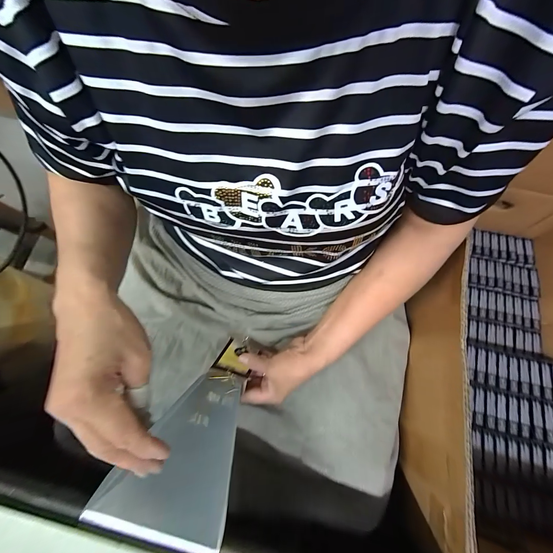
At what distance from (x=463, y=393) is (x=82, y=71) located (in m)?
0.403

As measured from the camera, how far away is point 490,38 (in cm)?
13.2

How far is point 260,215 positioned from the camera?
0.210 m

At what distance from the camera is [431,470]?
0.924ft

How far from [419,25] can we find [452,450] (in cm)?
34.0

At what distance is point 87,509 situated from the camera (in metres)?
0.217

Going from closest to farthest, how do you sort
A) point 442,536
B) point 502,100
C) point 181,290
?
point 502,100, point 442,536, point 181,290

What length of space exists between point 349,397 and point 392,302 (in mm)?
142

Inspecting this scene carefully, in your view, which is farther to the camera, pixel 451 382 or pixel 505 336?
pixel 505 336

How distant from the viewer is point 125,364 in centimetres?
19.3

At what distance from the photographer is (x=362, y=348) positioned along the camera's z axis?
36.4 centimetres

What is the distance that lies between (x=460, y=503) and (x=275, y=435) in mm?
219

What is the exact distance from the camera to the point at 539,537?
371 mm

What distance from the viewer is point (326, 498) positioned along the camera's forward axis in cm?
30.1

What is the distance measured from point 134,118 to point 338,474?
408 mm

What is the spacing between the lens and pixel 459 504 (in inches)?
8.98

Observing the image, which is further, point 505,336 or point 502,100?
point 505,336

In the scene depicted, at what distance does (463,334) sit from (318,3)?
29.4 cm

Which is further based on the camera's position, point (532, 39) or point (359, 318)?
point (359, 318)

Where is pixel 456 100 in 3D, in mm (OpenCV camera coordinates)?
(108, -105, 154)

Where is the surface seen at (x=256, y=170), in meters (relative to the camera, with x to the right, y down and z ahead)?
(-0.014, -0.076, 0.189)

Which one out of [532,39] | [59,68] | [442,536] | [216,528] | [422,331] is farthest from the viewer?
[422,331]

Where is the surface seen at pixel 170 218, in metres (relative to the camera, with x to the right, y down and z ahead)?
(-0.103, -0.057, 0.261)
